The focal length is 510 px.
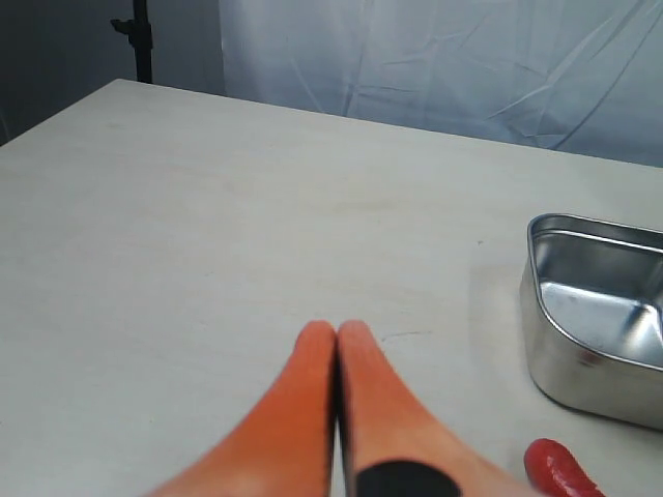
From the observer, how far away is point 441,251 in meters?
0.451

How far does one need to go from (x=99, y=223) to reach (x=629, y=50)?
1.996 feet

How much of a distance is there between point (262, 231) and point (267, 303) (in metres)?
0.089

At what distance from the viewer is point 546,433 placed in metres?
0.312

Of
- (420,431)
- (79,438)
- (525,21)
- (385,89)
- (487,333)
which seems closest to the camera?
(420,431)

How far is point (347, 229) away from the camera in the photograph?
462 millimetres

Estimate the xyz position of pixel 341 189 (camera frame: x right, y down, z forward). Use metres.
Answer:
(0.012, -0.036, 0.518)

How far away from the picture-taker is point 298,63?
0.705 metres

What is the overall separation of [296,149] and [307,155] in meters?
0.017

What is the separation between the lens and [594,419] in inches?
12.74

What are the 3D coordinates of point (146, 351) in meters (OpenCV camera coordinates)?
(-0.118, 0.081, 0.330)

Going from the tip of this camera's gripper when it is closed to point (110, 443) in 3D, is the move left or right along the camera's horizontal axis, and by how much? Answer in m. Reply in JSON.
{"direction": "left", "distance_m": 0.120}

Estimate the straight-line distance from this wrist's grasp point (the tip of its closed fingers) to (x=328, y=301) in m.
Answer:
0.265

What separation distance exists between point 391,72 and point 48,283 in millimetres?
487

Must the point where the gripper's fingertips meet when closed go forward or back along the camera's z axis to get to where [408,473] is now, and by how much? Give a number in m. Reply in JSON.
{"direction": "back", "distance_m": 0.057}

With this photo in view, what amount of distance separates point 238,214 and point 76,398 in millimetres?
208

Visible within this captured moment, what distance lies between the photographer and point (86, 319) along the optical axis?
0.346 meters

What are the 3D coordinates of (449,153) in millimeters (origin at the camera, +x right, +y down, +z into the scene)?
(141, -85, 607)

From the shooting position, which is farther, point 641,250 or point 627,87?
point 627,87

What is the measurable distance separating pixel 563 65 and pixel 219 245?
1.575 ft

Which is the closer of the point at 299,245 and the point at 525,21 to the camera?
the point at 299,245

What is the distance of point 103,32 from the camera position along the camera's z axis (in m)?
0.811

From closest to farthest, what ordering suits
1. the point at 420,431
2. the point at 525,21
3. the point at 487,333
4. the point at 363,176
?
the point at 420,431 → the point at 487,333 → the point at 363,176 → the point at 525,21

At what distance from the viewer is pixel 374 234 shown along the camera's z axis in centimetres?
46.1

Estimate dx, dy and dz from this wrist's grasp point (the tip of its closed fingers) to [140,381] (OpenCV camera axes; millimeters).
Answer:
(-117, 63, 192)

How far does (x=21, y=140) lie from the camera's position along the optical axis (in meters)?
0.533

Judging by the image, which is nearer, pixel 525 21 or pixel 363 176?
pixel 363 176
